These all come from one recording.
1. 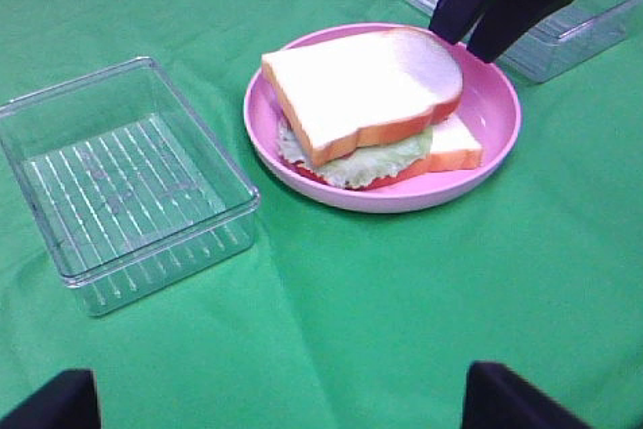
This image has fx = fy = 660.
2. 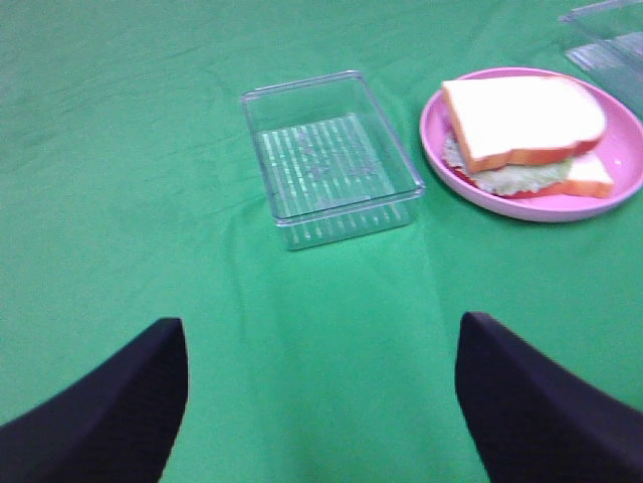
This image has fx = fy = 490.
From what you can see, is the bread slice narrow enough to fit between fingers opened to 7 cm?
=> no
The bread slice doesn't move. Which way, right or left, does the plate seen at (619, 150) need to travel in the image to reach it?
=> left
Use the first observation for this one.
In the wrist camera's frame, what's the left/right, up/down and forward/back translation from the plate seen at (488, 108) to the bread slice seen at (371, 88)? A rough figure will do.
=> 10 cm to the left, 1 cm up, 3 cm back
